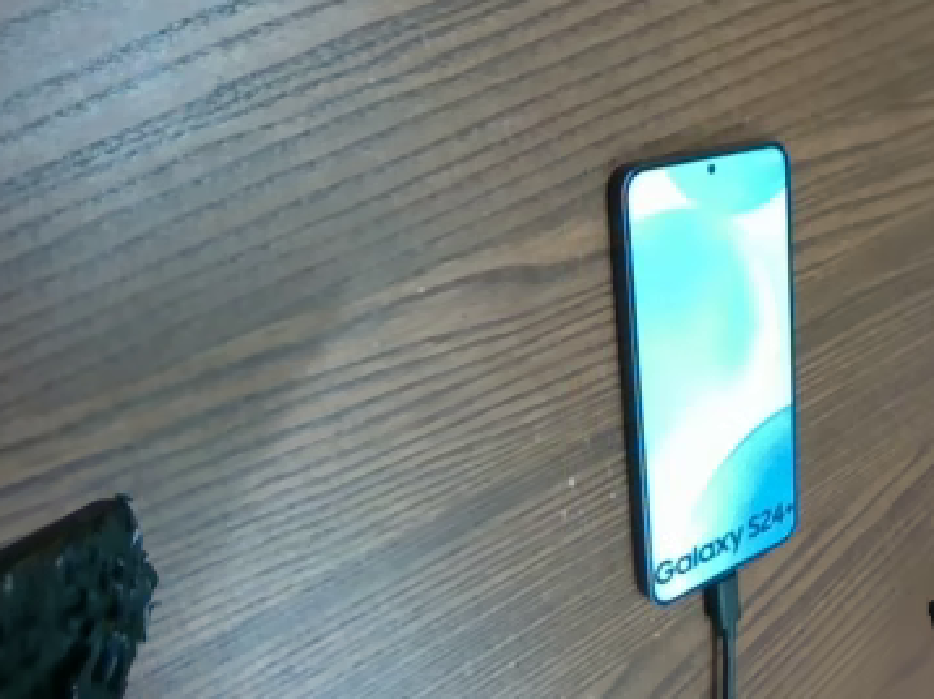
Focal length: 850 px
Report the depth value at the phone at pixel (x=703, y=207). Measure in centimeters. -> The depth is 28.3 centimeters.
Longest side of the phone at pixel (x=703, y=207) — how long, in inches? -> Estimated 6.1 inches.
